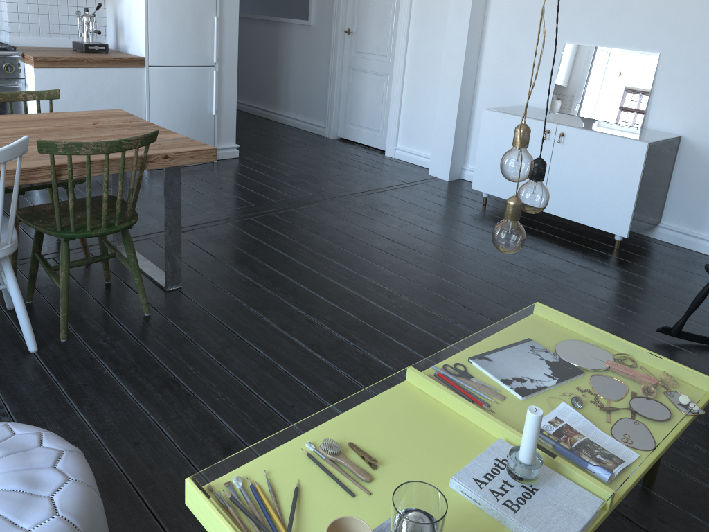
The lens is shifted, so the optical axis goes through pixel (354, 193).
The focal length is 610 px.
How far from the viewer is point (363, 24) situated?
6.08 m

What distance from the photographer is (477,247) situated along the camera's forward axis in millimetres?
3800

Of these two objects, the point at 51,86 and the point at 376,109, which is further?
the point at 376,109

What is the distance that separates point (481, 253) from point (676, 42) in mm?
1918

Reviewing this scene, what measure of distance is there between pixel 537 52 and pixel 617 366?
6.07 meters

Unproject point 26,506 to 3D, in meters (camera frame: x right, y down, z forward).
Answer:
(-0.65, 0.62, 1.21)

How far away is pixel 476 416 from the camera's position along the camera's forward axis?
9207 millimetres

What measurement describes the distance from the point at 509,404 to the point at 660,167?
420 centimetres

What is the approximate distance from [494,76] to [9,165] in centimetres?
379

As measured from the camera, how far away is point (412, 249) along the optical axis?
12.1 feet

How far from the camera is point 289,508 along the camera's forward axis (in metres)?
9.00

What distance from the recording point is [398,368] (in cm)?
243

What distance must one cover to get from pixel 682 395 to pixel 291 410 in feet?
28.7

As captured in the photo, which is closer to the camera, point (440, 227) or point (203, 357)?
point (203, 357)

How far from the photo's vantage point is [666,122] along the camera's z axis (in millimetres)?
4099

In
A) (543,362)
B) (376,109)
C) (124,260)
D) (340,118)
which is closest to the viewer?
(124,260)

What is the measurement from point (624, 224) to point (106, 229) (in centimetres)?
303

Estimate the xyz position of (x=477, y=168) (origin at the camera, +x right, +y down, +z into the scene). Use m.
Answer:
(0.92, -0.19, 4.59)

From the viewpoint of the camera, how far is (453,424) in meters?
9.20

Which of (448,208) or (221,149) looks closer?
(448,208)

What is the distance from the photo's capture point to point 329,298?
2.98 metres

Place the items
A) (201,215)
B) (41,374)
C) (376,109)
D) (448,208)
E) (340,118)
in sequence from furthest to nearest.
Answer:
(340,118), (376,109), (448,208), (201,215), (41,374)

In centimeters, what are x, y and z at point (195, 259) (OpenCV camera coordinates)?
(-86, 36, 329)
